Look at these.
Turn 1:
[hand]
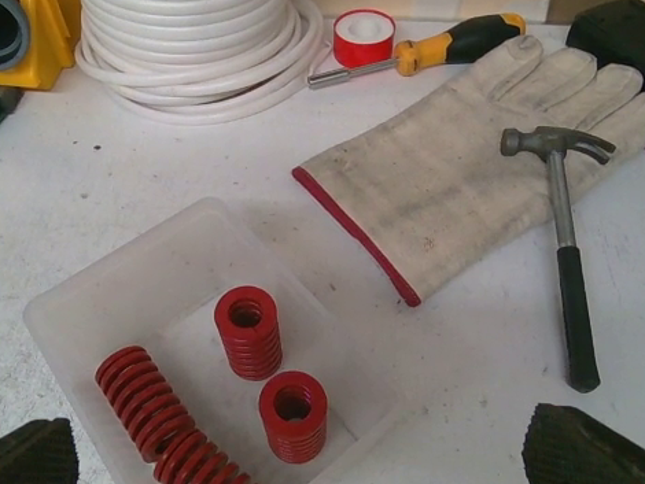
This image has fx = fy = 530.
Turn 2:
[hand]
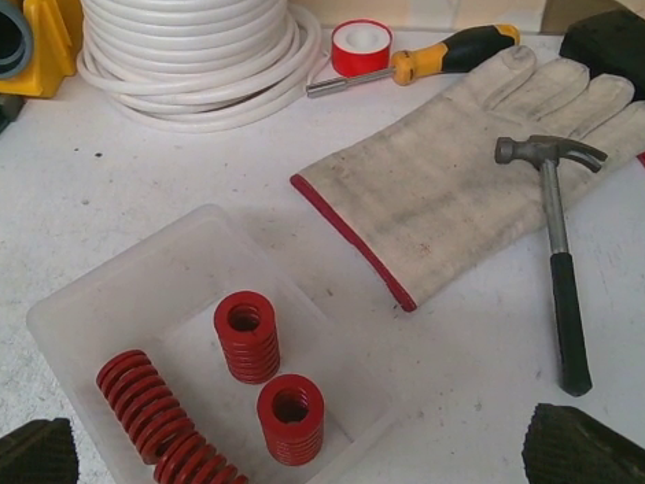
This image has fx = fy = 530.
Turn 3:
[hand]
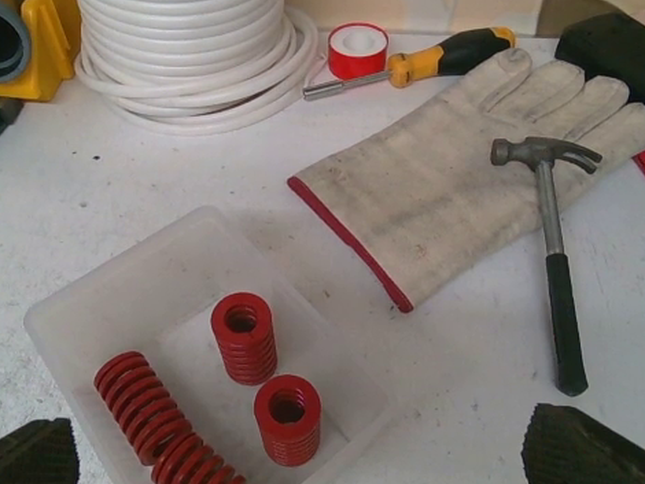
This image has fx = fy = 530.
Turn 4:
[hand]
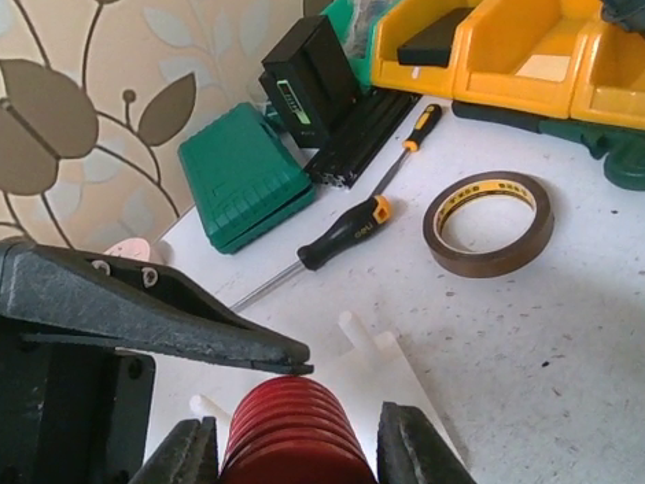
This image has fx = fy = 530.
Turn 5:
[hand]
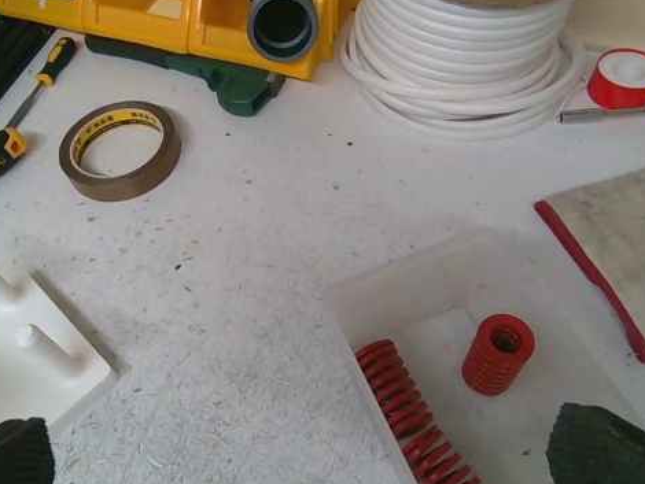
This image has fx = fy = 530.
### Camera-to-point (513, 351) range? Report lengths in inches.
11.9 inches

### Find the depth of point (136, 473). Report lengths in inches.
12.0 inches

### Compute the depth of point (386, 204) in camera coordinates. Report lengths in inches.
16.1 inches

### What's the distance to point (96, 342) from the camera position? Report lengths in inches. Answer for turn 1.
10.6 inches

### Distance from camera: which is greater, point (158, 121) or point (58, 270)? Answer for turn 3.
Point (158, 121)

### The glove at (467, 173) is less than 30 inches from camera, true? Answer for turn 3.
Yes

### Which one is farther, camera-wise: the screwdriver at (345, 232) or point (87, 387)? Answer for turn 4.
The screwdriver at (345, 232)

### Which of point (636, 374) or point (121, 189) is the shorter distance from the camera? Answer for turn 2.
Point (636, 374)

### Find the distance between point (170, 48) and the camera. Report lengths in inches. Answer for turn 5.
19.2 inches

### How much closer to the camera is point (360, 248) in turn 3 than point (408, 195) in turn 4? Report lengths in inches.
7.2 inches

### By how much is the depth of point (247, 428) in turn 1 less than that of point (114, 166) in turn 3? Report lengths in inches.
4.8 inches

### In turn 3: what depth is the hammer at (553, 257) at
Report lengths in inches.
12.7 inches

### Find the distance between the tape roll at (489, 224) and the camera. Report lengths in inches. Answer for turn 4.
17.8 inches

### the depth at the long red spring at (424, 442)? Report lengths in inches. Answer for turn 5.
11.2 inches

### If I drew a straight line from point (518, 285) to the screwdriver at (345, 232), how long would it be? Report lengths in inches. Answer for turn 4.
6.1 inches

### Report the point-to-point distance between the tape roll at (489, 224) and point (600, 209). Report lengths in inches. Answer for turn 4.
3.2 inches

